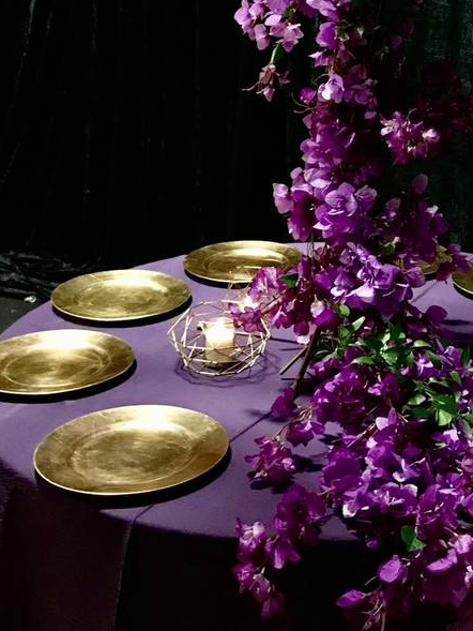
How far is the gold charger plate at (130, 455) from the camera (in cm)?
138.6
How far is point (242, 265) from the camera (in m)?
2.123
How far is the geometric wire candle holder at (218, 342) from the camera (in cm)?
167.2
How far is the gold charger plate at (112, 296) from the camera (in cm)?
194.0
